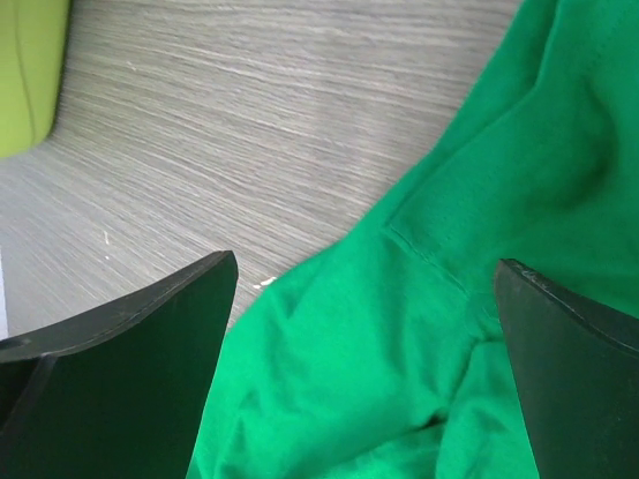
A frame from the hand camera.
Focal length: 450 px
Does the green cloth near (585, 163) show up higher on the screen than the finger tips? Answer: Yes
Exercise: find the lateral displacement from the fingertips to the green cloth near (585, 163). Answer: Right 7.6 centimeters
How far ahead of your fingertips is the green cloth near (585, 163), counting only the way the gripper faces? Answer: About 2.9 centimeters
